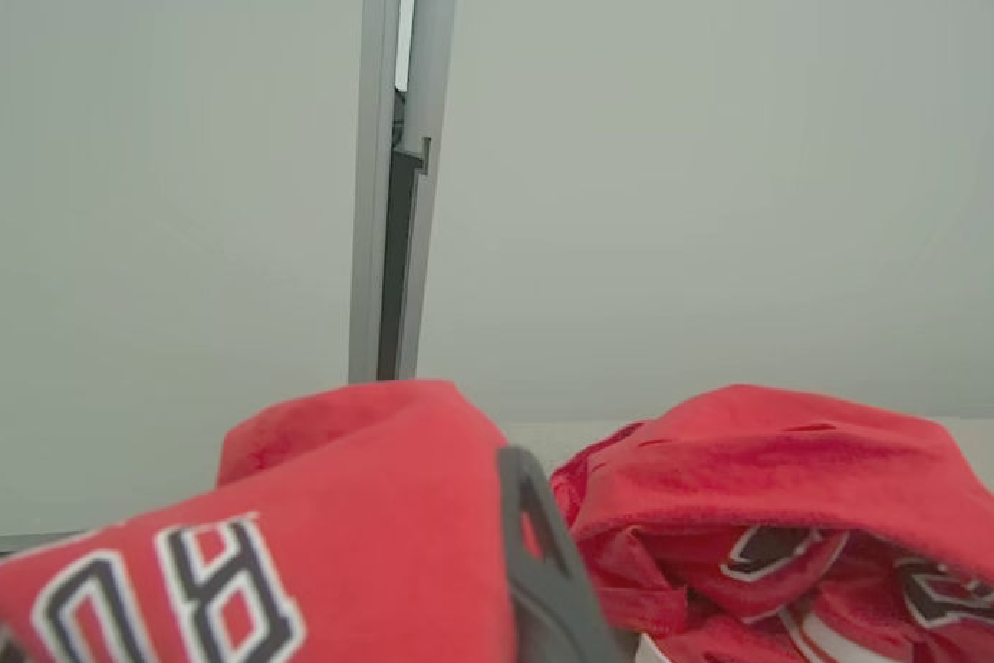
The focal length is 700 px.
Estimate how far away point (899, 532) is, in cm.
20.2
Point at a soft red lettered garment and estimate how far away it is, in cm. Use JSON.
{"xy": [841, 597], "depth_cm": 22.7}
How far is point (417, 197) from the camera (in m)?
0.679
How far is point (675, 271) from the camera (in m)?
0.799
